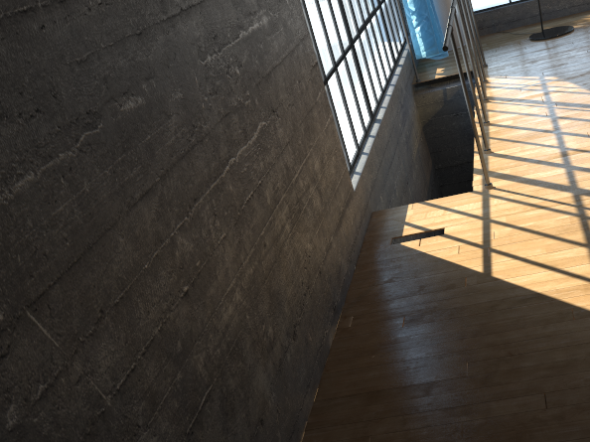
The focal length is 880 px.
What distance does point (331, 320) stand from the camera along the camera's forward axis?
11.0 feet

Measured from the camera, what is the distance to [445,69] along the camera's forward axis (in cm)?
707

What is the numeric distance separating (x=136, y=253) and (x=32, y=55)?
0.50 m

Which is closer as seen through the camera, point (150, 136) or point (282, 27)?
point (150, 136)

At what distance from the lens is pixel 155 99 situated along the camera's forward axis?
2.20m

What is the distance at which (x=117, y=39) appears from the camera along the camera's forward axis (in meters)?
2.06

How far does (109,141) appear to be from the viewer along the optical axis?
194 cm

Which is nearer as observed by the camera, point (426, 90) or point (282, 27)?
point (282, 27)

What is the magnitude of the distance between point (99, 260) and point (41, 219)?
0.67 feet

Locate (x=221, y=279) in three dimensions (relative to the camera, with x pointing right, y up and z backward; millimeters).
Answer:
(-193, -153, -2407)

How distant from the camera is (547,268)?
3314 mm

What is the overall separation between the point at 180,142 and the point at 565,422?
4.27ft

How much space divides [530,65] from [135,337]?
16.8 ft

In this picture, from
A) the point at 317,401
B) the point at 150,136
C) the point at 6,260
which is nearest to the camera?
the point at 6,260

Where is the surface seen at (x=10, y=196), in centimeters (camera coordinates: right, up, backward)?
(-49, 5, -156)

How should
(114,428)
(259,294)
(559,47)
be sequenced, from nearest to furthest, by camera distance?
(114,428) < (259,294) < (559,47)

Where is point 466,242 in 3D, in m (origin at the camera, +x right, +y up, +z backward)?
(0.73, -0.09, -3.76)

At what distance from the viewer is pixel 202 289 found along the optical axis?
89.4 inches

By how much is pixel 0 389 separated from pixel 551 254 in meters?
2.44

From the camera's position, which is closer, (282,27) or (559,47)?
(282,27)

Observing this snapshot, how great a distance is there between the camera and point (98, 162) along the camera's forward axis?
1876 mm

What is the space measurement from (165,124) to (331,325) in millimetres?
1355

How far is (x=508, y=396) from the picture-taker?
8.70 ft
